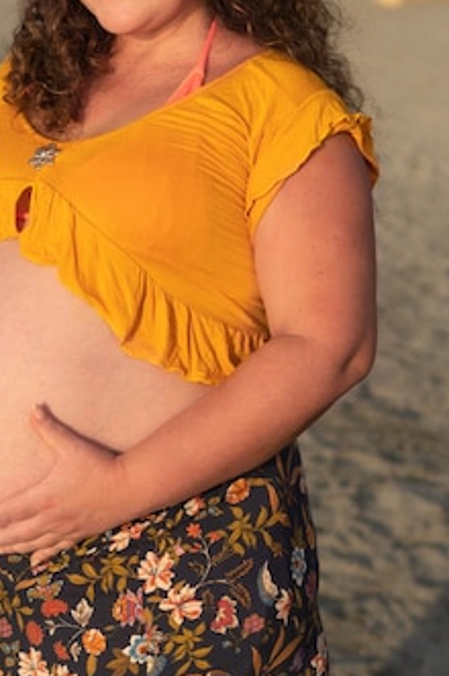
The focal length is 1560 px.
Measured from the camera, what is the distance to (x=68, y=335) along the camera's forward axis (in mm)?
1920

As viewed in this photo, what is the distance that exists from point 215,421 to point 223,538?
17 centimetres

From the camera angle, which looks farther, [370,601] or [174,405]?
[370,601]

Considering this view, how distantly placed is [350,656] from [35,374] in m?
2.19

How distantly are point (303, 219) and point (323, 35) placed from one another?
0.37 m

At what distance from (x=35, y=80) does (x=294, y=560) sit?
0.72 meters

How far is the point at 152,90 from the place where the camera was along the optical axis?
2018mm

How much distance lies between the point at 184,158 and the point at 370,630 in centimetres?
243

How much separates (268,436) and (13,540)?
333mm

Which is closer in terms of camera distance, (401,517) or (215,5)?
(215,5)

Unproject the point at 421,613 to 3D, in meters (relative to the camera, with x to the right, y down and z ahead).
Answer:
(0.52, 0.73, 4.15)

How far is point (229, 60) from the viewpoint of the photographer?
78.8 inches

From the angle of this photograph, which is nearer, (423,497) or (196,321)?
(196,321)

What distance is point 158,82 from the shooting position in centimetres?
203

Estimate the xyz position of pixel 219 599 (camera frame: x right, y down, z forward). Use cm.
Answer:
(-1, 31, 188)

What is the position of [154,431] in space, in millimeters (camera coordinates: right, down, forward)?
(-85, 114, 1894)

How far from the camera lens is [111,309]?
6.16ft

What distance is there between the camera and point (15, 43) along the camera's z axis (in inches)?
86.4

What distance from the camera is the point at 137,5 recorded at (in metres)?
1.99

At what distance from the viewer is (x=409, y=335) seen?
6769mm

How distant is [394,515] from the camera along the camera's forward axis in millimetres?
4788
